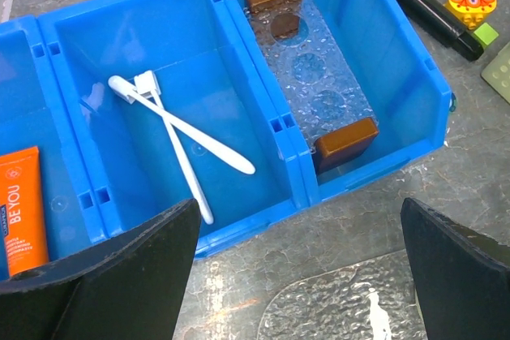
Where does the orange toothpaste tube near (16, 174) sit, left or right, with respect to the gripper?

left

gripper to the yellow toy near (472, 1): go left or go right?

right

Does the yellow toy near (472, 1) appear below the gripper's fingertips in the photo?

no

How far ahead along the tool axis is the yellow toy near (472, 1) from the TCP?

0.354 m

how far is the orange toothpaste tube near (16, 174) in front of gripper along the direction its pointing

0.134 m

